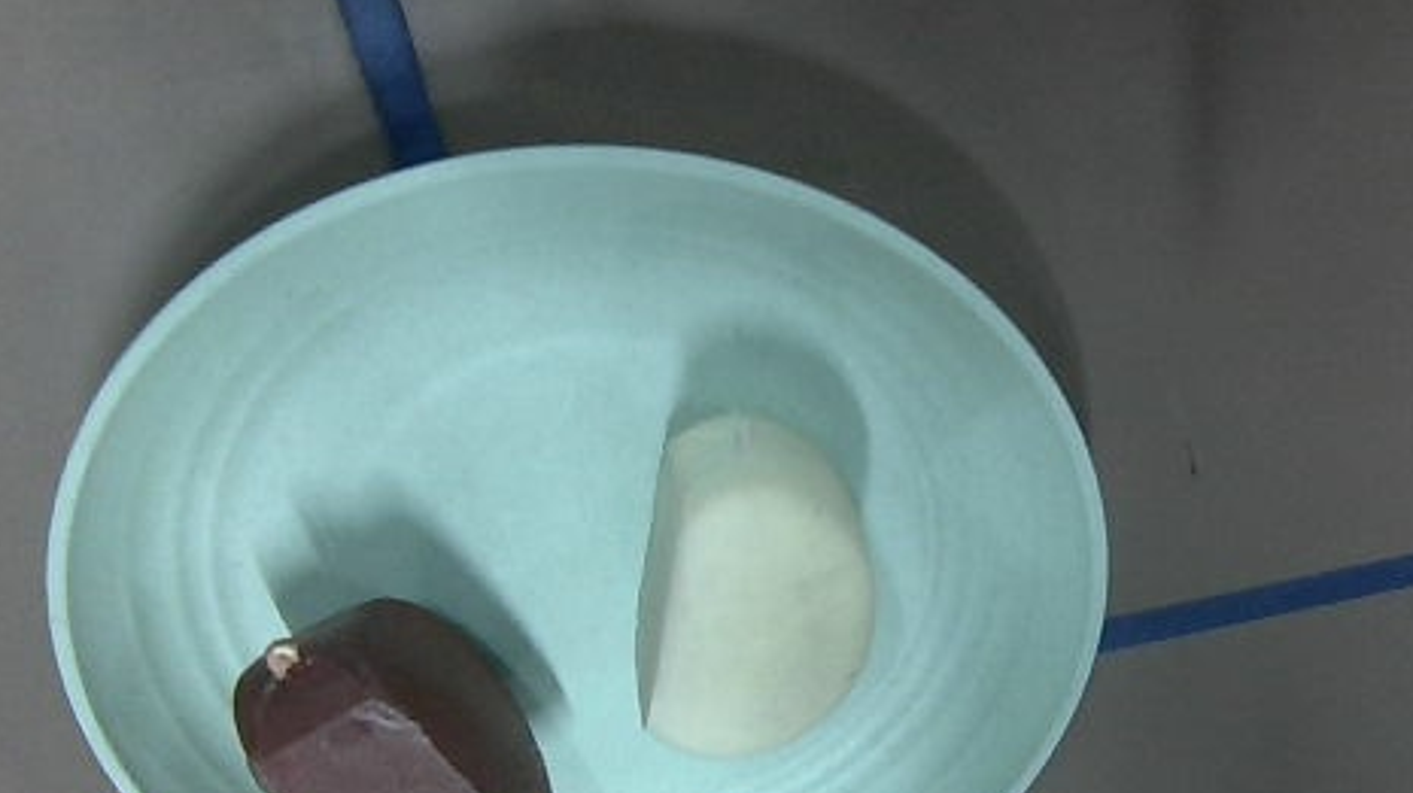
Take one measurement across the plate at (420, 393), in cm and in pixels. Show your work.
Real span ≈ 19.2 cm
Opposite edges: (50, 568), (1104, 568)
Span in the image = 1104 − 50 = 1054 px
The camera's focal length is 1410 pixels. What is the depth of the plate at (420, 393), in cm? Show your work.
Depth = focal length × real span / span in the image = 1410 × 19.2 / 1054 = 25.7 cm
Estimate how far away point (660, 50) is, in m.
0.24
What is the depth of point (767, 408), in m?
0.28
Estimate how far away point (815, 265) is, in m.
0.25
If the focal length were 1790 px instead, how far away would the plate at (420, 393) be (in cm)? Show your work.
Depth = focal length × real span / span in the image = 1790 × 19.2 / 1054 = 32.6 cm
